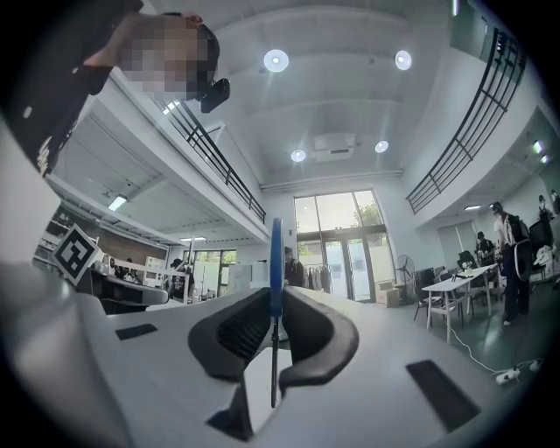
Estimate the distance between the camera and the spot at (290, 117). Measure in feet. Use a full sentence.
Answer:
Seen from the camera, the spot at (290, 117) lies at a depth of 11.9 ft.
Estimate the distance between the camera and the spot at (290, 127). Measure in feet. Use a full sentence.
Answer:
Seen from the camera, the spot at (290, 127) lies at a depth of 12.9 ft.
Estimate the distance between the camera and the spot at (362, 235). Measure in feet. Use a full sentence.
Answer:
Seen from the camera, the spot at (362, 235) lies at a depth of 13.7 ft.
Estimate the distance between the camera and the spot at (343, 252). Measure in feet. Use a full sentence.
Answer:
Seen from the camera, the spot at (343, 252) lies at a depth of 13.7 ft.
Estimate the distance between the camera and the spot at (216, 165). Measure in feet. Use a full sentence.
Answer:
Seen from the camera, the spot at (216, 165) lies at a depth of 8.5 ft.
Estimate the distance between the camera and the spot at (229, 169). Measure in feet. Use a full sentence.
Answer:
Seen from the camera, the spot at (229, 169) lies at a depth of 9.6 ft.
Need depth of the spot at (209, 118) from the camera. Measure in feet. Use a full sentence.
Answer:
The spot at (209, 118) is at a depth of 9.9 ft.
